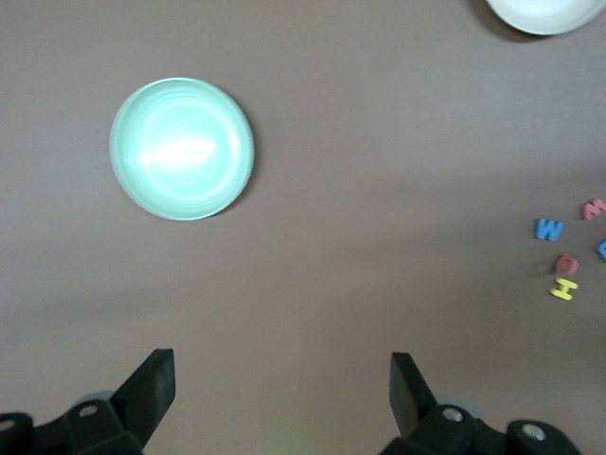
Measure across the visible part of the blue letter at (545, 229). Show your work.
True span ≈ 4.1 cm
Opposite edges: (535, 228), (561, 232)
Span in the image = sqrt((561 - 535)^2 + (232 - 228)^2) = 26 px
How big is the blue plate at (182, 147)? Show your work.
True span ≈ 20.4 cm
Opposite edges: (110, 149), (253, 149)
Span in the image = 253 - 110 = 143 px
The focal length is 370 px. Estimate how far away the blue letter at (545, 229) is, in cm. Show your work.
Depth = focal length * true span / span in the image = 370 * 4.1 / 26 = 58.3 cm
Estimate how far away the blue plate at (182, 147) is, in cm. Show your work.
Depth = focal length * true span / span in the image = 370 * 20.4 / 143 = 52.8 cm
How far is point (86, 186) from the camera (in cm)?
55.6
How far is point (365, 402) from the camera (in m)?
0.63
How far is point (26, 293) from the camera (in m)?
0.59
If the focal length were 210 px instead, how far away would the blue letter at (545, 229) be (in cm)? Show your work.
Depth = focal length * true span / span in the image = 210 * 4.1 / 26 = 33.1 cm
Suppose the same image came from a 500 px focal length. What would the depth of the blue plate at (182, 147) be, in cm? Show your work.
Depth = focal length * true span / span in the image = 500 * 20.4 / 143 = 71.3 cm
